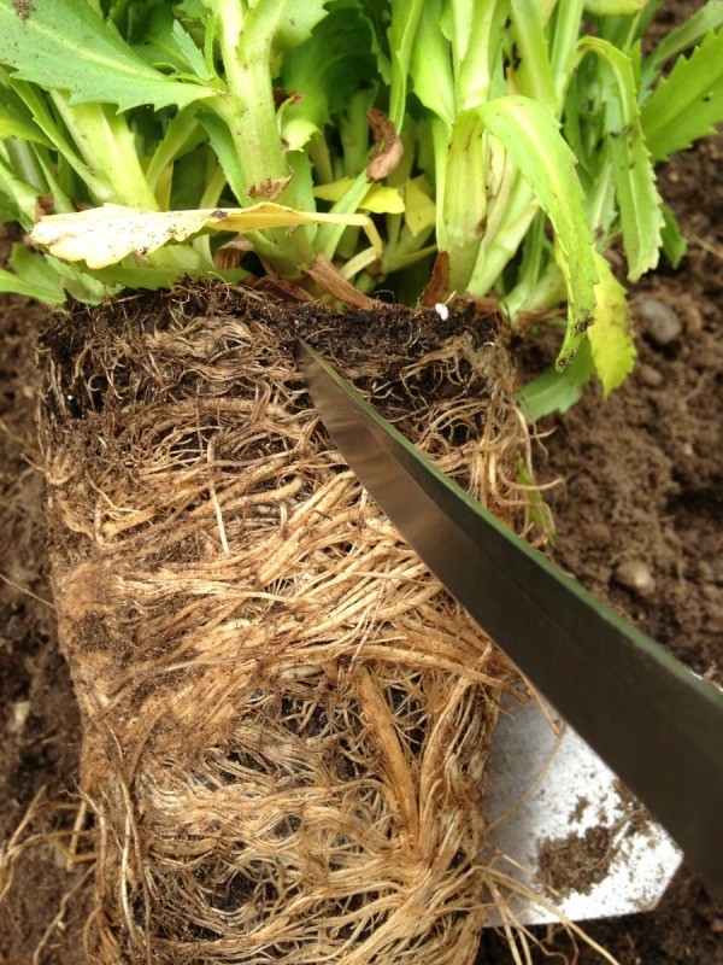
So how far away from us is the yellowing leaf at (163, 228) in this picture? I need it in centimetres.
The yellowing leaf at (163, 228) sits about 34 cm away.

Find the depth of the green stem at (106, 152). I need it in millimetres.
367 mm or so.

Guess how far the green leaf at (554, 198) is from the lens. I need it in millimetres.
I'd estimate 340 mm.

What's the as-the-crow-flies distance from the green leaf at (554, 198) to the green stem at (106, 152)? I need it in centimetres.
They're about 13 cm apart.

